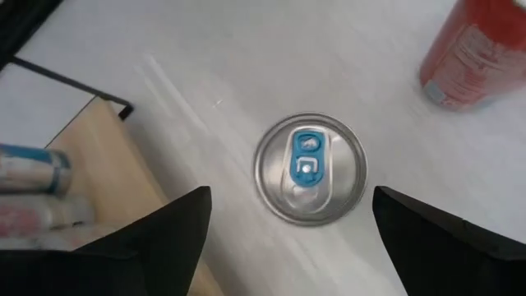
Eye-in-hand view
Q: Which of the red can located at column 473, row 66 or the silver-topped can located at column 309, row 157 sits with a smaller gap to the image's lower border?
(A) the red can (B) the silver-topped can
A: (B) the silver-topped can
Q: Would shifting the red can located at column 473, row 66 to the left, in the camera's view, reduce its clearance from the blue can located at column 35, row 168?
(A) no (B) yes
A: (B) yes
Q: Which side of the silver-topped can located at column 309, row 157, left or right from the camera's view, can a gripper come in from sideways with no risk of bumping the red can located at column 473, row 66?
(A) right (B) left
A: (B) left
Q: If the blue can located at column 35, row 168 were pushed straight away from the silver-topped can located at column 309, row 157, which way would it move from the camera's view, right or left?
(A) right (B) left
A: (B) left
